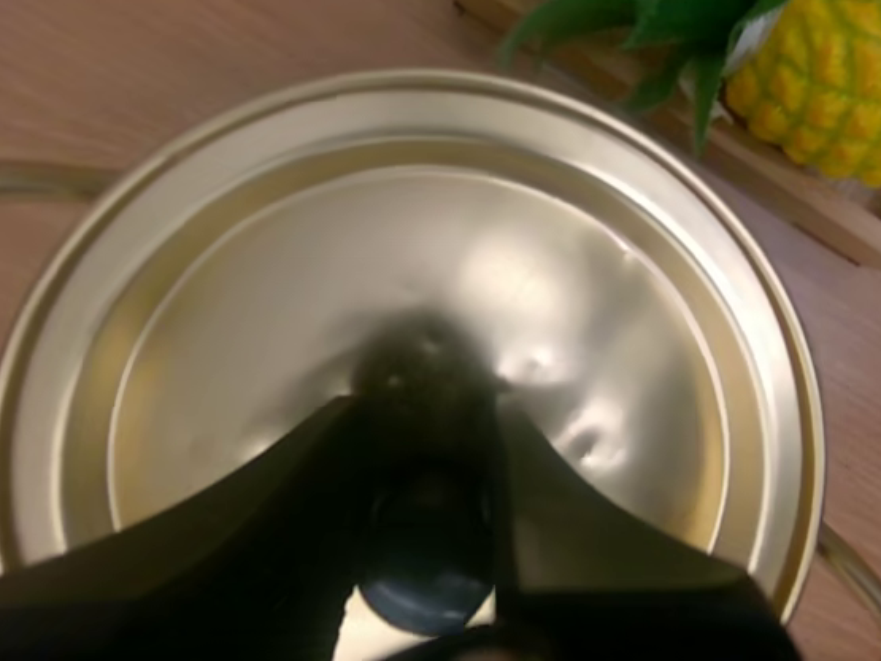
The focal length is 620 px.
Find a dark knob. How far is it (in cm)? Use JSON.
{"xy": [427, 574], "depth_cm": 10.7}
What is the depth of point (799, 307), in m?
0.210
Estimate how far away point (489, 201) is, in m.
0.130
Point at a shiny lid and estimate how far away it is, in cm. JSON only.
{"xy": [459, 250], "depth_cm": 13.1}
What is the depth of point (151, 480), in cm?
13.0
